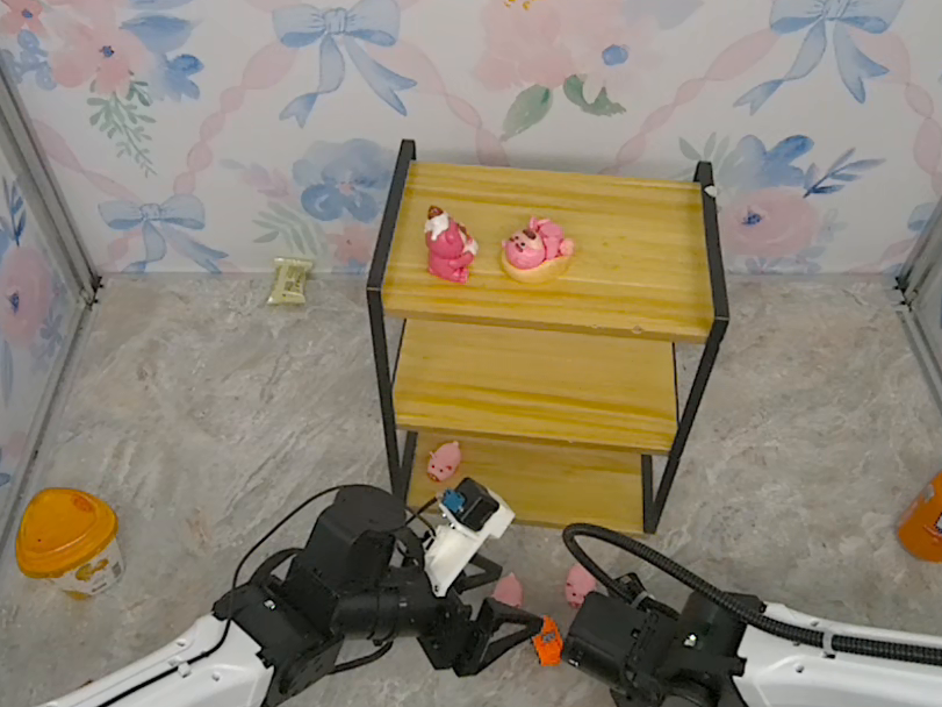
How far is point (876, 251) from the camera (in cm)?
122.8
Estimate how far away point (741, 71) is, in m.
1.02
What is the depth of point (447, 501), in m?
0.70
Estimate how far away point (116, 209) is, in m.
1.17
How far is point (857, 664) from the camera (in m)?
0.52
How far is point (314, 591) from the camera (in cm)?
64.3
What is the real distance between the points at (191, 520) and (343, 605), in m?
0.41
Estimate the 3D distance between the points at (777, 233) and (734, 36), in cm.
31.3
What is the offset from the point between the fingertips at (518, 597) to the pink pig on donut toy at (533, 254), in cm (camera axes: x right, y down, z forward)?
0.8, -30.2, -5.5
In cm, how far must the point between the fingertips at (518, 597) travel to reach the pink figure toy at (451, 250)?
31.7
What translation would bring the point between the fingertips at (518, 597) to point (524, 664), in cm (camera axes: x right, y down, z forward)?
1.4, 9.7, 10.6
